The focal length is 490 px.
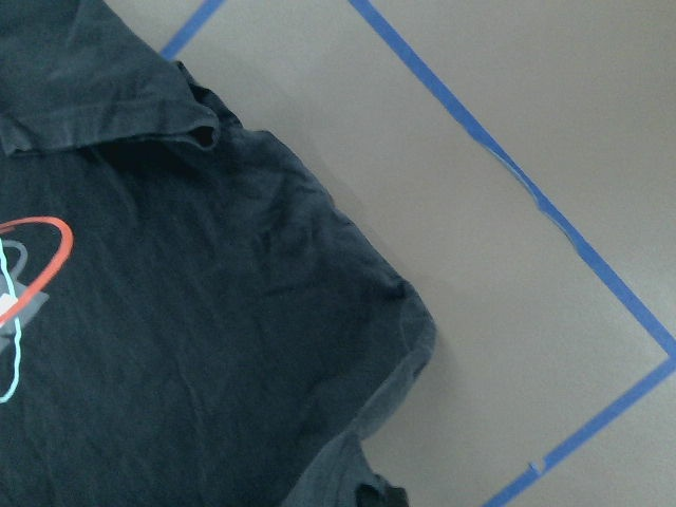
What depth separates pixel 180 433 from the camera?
1.209 ft

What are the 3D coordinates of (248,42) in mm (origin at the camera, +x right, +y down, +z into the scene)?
(-63, -145, 339)

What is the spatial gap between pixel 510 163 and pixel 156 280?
266 millimetres

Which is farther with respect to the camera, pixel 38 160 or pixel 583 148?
pixel 38 160

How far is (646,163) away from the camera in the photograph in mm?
323

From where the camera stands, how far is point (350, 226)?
0.344m

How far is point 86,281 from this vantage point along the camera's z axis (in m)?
0.370

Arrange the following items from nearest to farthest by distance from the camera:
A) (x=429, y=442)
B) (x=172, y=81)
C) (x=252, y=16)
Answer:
(x=172, y=81) < (x=252, y=16) < (x=429, y=442)

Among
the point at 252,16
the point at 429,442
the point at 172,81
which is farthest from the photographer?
the point at 429,442

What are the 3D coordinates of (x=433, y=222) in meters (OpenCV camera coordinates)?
(0.066, -0.021, 0.342)

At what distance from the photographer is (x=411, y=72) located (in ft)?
1.086

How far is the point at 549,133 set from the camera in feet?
1.072

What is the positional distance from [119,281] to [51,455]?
6.03 inches

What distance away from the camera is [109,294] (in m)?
0.369

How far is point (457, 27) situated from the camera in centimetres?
32.5

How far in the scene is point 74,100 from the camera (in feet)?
1.075

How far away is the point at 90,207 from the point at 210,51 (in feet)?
0.477

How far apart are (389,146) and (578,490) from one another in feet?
0.925

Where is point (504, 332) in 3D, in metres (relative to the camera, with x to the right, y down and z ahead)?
(0.116, 0.057, 0.345)

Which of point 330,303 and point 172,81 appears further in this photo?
point 330,303

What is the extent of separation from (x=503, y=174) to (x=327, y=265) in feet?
0.446

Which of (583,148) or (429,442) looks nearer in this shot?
(583,148)

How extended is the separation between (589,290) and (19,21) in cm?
43.9
